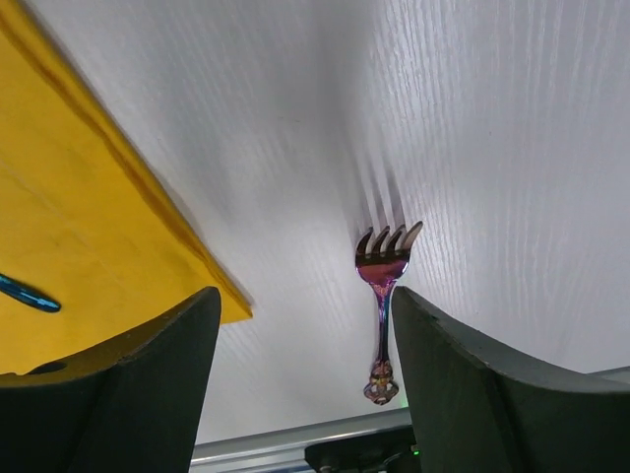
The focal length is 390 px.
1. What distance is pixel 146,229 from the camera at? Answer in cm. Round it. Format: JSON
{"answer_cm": 16}
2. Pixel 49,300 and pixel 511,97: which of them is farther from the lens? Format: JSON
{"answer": "pixel 49,300"}
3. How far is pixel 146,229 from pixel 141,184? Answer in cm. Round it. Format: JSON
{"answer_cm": 2}
